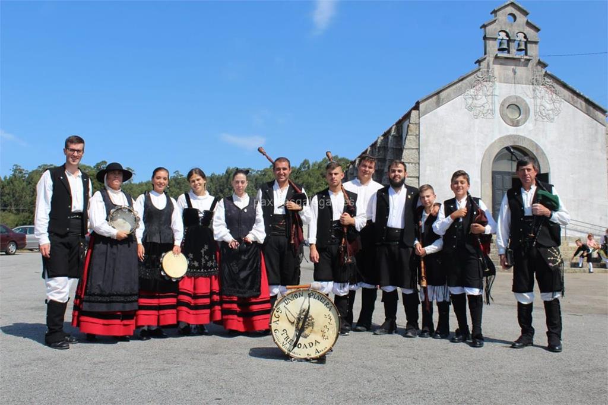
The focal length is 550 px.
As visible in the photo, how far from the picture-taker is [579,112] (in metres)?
22.1

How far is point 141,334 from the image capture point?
6316mm

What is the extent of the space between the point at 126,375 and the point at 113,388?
1.30 feet

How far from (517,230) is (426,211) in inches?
43.7

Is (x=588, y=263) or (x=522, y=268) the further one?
(x=588, y=263)

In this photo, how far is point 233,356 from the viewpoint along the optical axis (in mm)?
5395

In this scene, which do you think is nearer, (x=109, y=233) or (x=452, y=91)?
(x=109, y=233)

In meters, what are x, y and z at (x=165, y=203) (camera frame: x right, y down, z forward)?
(-1.67, 0.02, 6.58)

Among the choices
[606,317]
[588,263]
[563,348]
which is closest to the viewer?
[563,348]

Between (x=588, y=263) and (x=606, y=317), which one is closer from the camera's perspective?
(x=606, y=317)

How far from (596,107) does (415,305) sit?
19.5m

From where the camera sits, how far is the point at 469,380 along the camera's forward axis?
15.2 feet

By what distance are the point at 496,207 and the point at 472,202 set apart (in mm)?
16042

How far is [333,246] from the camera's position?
21.3 feet

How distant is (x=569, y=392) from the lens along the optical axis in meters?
4.34

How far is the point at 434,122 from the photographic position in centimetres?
2125

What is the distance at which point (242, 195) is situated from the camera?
6711 millimetres

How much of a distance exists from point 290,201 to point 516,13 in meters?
19.0

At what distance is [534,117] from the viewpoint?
71.4ft

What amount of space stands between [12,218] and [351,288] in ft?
175

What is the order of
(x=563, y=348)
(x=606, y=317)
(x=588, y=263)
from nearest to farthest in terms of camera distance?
(x=563, y=348) → (x=606, y=317) → (x=588, y=263)

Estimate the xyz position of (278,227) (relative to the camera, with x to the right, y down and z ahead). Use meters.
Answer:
(-0.32, 0.30, 6.73)

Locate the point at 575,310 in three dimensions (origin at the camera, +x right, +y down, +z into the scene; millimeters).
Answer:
(4696, 1867, 9445)
